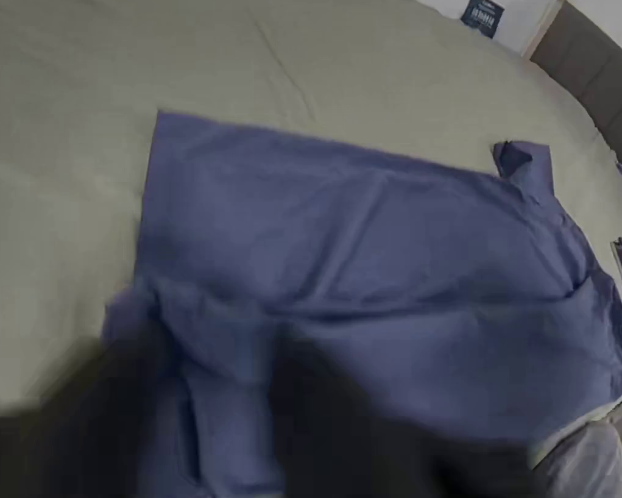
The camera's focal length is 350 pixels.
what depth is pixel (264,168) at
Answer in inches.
roughly 11.2 inches
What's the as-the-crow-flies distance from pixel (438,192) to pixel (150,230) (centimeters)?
roughly 28.5 centimeters
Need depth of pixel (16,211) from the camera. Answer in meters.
roughly 0.185 meters
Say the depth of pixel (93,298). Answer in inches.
roughly 7.5 inches
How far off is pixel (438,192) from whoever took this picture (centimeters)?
roughly 35.5 centimeters
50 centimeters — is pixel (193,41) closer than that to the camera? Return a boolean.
true
